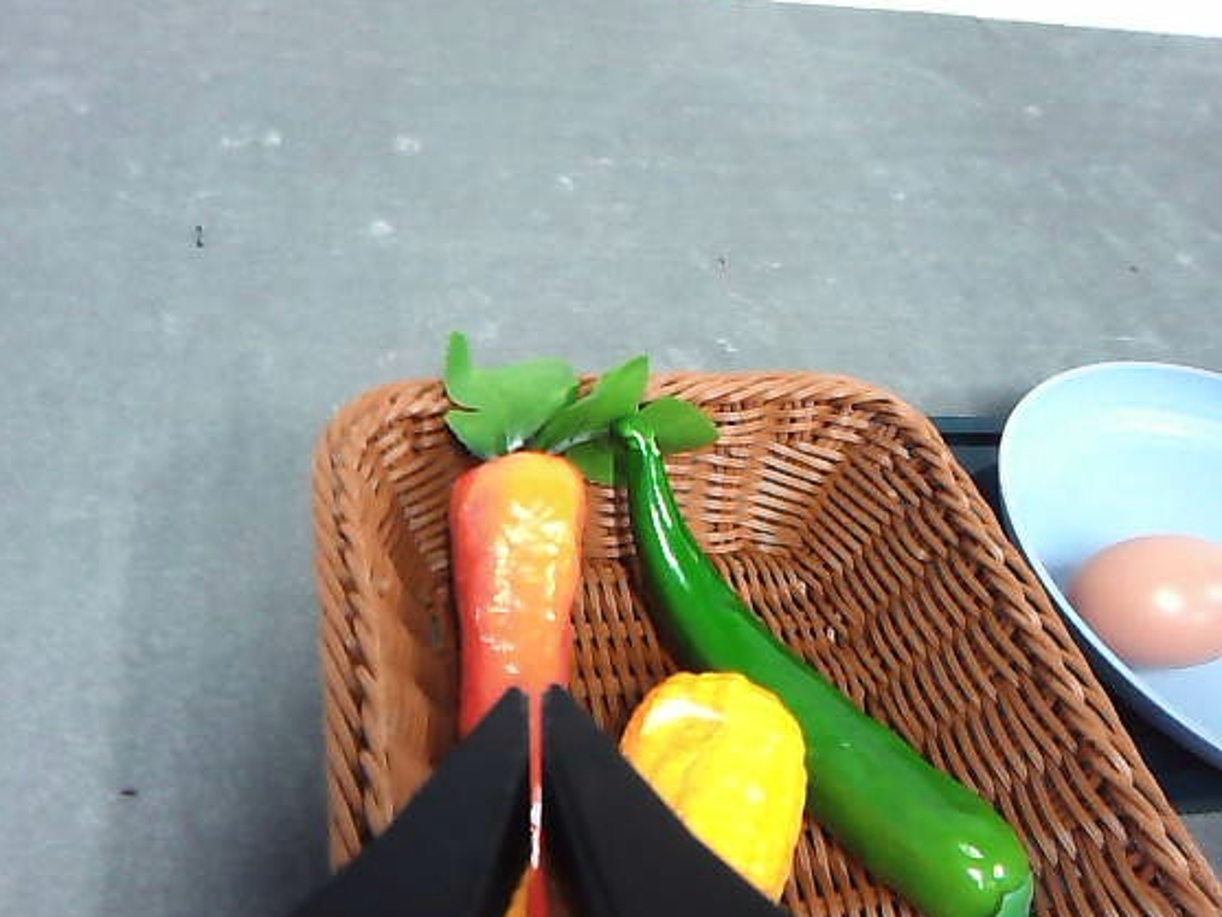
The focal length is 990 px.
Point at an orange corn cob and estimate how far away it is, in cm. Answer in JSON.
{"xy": [720, 766], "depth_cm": 23.7}
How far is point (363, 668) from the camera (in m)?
0.23
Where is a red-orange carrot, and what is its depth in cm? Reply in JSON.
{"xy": [514, 580], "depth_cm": 26.1}
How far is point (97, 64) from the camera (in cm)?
51.7
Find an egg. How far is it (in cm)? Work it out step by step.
Position in the image: (1157, 599)
Endpoints: (1144, 538), (1144, 665)
Span in the image = 665 - 538 = 127 px
Physical span ≈ 4.3 cm
Distance = focal length * physical span / span in the image = 990 * 4.3 / 127 = 33.5 cm
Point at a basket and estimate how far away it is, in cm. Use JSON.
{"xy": [380, 628], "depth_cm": 24.3}
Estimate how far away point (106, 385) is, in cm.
37.0
